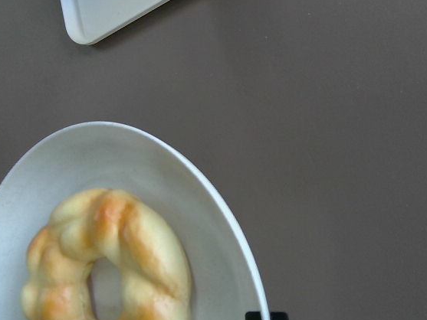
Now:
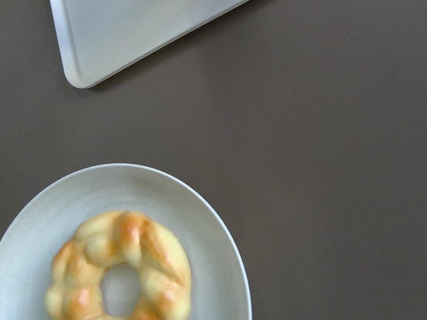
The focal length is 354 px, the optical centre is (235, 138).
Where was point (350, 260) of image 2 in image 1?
[360, 234]
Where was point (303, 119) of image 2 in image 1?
[312, 86]
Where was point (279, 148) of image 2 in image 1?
[286, 117]
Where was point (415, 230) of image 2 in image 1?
out of view
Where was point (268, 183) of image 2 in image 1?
[274, 154]
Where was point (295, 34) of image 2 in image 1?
out of view
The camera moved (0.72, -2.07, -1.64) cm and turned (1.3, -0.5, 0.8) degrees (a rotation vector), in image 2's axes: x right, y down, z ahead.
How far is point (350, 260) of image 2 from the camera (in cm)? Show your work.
Match in image 1: (360, 234)
Lens distortion: small
Corrected for the turn = (360, 234) rotated by (-1.3, 0.5, -0.8) degrees = (366, 241)
Shift in y = 241 - 260 = -19 px
Pixels from centre = 241 - 138 = 103 px
Depth = (focal length × move down - pixels from centre × move ahead) / shift = (354 × (-2.07) - 103 × (-1.64)) / (-19) = (-732.78 - (-168.92)) / (-19) = -563.86 / (-19) = 29.7 cm
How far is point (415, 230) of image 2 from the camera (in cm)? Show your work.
Match in image 1: out of view, so can't triangulate
Depth by eye ≈ 27.2 cm
